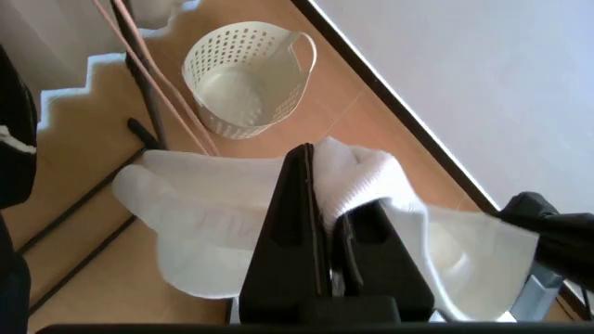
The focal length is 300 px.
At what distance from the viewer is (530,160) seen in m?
1.275

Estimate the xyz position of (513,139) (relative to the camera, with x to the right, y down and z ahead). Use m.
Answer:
(0.919, -0.109, 1.261)

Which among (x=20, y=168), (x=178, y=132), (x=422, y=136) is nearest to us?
(x=20, y=168)

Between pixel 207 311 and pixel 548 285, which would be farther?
pixel 207 311

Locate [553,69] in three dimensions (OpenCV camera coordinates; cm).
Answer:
(86.0, -31.9, 100.0)

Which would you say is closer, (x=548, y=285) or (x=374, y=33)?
(x=548, y=285)

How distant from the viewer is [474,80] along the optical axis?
1.202 m

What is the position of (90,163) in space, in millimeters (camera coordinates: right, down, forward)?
(-739, -7, 1103)

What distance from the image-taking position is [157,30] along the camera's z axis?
127.2 centimetres

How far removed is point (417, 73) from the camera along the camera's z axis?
135.5 centimetres

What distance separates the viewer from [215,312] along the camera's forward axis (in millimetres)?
1154

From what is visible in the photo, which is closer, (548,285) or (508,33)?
(548,285)

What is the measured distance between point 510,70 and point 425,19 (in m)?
0.359

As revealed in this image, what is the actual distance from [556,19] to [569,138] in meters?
0.455

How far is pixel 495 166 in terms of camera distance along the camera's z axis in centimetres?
141.2

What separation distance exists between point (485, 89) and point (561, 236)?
2.993 feet

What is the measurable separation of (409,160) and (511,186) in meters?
0.471

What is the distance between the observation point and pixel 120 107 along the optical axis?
3.841ft

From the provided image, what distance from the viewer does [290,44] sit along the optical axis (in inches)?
43.95

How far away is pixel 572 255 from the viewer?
437mm

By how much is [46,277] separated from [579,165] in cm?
195.4

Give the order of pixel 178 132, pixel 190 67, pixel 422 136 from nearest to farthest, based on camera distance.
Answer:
pixel 190 67 < pixel 178 132 < pixel 422 136

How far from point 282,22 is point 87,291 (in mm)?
1385
